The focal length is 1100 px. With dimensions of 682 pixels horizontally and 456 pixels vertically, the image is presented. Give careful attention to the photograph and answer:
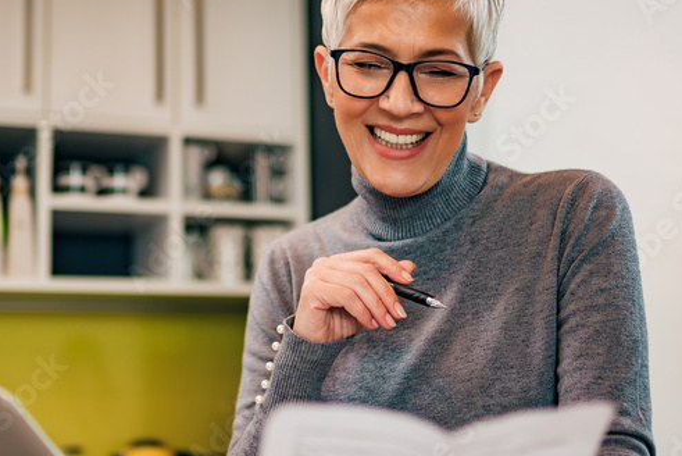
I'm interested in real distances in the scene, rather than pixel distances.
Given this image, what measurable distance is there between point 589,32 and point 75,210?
5.58ft

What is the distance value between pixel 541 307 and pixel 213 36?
6.10ft

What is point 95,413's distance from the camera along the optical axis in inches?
119

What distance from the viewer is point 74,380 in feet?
9.89

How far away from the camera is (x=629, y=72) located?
11.5ft

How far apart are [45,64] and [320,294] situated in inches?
73.9

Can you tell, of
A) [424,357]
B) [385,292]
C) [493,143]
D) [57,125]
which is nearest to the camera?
[385,292]

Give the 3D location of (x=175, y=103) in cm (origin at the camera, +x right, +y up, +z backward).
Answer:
(-42, 32, -283)

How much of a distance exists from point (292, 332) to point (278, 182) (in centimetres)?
186

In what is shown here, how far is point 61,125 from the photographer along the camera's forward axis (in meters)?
2.72

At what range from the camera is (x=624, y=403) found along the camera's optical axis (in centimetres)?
108

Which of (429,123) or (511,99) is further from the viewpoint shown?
(511,99)

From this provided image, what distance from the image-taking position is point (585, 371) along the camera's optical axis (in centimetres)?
112

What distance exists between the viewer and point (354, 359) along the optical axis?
1320 mm

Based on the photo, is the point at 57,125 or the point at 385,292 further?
the point at 57,125

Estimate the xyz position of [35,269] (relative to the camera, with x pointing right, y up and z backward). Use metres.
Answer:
(-0.76, -0.10, -2.73)

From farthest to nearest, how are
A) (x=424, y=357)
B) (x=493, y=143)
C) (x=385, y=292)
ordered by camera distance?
(x=493, y=143), (x=424, y=357), (x=385, y=292)

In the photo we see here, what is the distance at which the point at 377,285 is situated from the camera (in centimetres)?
103

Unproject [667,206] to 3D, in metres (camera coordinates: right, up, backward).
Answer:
(1.03, 0.07, -3.50)

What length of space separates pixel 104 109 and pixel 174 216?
0.32 meters

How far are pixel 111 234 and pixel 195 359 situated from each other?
43cm

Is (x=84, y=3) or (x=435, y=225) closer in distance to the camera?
(x=435, y=225)

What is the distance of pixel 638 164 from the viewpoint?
11.4 feet
